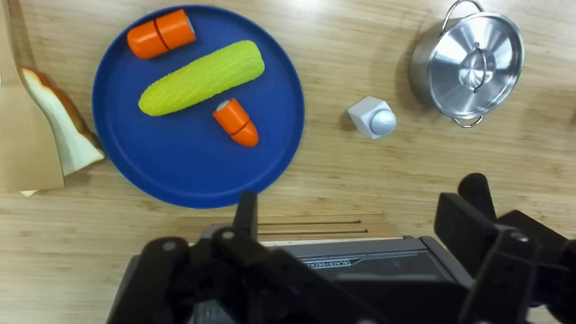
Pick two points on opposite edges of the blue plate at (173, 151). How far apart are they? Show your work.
Real size ≈ 24.2 cm
Opposite edges: (106, 151), (289, 61)
Apparent size = √((289 − 106)² + (151 − 61)²) = 204 px
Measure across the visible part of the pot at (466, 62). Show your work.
Real size ≈ 12.7 cm
Opposite edges: (424, 34), (511, 90)
Apparent size = √((511 − 424)² + (90 − 34)²) = 103 px
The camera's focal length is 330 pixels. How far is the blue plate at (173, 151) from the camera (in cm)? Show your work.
Depth = focal length × real size / apparent size = 330 × 24.2 / 204 = 39.1 cm
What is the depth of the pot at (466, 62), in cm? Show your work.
Depth = focal length × real size / apparent size = 330 × 12.7 / 103 = 40.7 cm
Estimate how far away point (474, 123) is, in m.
0.435
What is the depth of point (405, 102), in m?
0.448
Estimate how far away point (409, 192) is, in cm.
50.2
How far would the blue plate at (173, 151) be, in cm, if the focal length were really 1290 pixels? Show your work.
Depth = focal length × real size / apparent size = 1290 × 24.2 / 204 = 153.0 cm
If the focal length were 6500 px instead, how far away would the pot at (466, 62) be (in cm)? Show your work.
Depth = focal length × real size / apparent size = 6500 × 12.7 / 103 = 801.5 cm
